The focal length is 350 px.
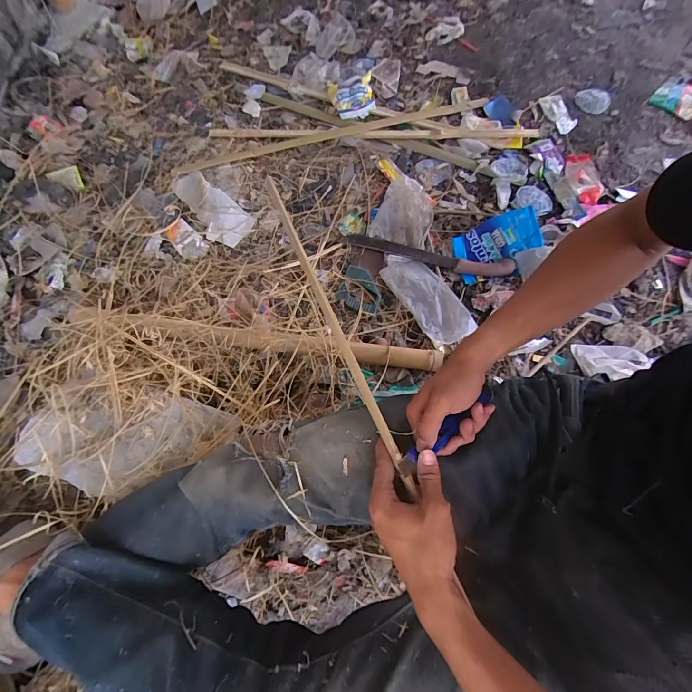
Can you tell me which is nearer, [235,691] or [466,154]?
[235,691]

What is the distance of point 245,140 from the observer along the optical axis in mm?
1010

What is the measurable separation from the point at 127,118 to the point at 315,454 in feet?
4.004

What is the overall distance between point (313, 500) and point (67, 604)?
1.161 feet

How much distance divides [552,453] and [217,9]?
159.3cm

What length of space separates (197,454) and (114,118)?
1.081 meters

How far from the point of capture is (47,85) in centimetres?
107.6

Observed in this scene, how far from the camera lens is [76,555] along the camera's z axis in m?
0.487

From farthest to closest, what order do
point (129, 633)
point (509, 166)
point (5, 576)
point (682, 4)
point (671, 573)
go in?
point (682, 4), point (509, 166), point (5, 576), point (129, 633), point (671, 573)

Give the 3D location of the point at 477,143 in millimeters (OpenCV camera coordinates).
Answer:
(345, -529, 926)

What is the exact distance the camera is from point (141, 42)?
1.180 m

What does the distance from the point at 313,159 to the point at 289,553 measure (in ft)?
3.116

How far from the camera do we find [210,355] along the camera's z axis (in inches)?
28.22

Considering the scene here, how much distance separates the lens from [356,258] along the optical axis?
0.868 meters

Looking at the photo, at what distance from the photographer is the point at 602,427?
0.378 metres

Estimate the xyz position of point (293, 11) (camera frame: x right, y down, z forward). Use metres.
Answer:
(-0.170, -1.081, 1.144)

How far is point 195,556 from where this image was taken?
0.497 m

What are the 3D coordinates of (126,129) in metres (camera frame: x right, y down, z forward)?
(-0.649, -0.639, 1.045)

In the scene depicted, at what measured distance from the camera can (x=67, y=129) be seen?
104.8 cm

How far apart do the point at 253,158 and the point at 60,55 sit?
820 mm

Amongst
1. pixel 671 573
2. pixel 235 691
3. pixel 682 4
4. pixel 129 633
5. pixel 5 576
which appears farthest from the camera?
pixel 682 4

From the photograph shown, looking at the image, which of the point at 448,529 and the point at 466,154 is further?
the point at 466,154

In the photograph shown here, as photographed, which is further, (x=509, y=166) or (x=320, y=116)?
(x=320, y=116)
